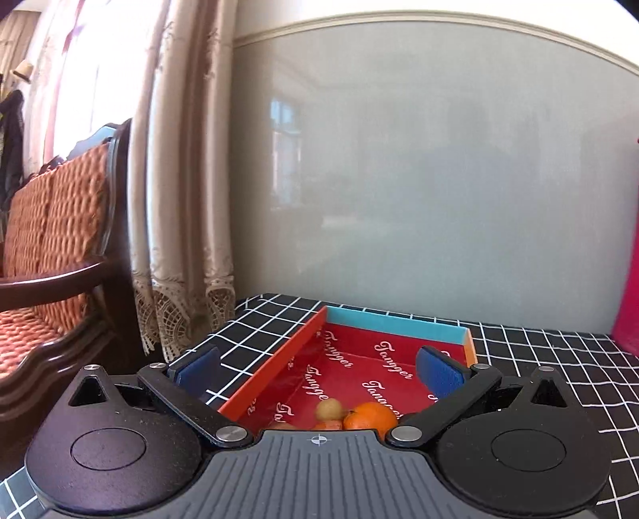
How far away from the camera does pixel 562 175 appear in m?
0.36

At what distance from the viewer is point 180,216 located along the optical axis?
1.631ft

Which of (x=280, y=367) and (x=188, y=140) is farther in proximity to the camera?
(x=188, y=140)

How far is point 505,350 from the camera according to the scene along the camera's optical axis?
34.7 centimetres

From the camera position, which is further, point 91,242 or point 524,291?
point 91,242

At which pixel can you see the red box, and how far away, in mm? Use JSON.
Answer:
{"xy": [275, 369], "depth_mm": 240}

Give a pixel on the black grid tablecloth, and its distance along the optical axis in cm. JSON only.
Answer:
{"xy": [559, 359], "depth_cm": 30.7}

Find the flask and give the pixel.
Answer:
(628, 279)

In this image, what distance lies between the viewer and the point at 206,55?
16.92 inches

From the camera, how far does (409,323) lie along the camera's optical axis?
0.32 m

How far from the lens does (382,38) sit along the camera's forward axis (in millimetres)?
404

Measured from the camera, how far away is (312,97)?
0.48 metres

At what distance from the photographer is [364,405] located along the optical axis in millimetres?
206

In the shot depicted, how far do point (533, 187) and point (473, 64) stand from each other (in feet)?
0.76

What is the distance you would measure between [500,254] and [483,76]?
309 millimetres

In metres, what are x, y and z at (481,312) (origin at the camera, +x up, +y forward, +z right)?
(-0.065, 0.464, 0.282)

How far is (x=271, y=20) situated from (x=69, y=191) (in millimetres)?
686

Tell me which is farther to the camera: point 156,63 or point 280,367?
point 156,63

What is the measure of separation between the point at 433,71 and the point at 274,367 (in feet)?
1.66

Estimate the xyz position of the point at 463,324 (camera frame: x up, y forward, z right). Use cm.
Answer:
(-7.7, 42.8, 22.5)
